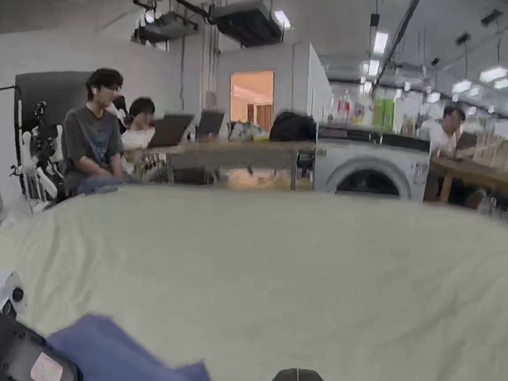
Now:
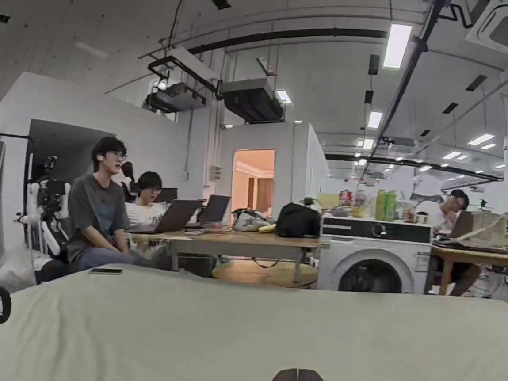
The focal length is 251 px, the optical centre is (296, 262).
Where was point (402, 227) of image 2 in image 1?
[401, 138]
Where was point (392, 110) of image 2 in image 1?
[399, 34]
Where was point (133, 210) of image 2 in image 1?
[128, 137]
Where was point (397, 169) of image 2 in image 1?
[405, 96]
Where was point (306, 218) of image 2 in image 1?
[301, 125]
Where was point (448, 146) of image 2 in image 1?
[458, 77]
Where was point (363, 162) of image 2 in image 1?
[369, 87]
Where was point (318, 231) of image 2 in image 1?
[314, 138]
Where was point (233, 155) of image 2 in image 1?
[230, 79]
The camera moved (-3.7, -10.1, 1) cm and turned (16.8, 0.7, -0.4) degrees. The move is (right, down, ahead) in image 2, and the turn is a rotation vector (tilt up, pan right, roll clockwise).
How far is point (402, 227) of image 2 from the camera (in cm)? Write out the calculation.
Match in image 1: (401, 138)
Lens distortion: too large to triangulate
Depth by eye ≈ 119.0 cm
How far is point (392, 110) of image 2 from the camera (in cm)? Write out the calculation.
Match in image 1: (399, 34)
Lens distortion: too large to triangulate
Depth by eye ≈ 543.1 cm
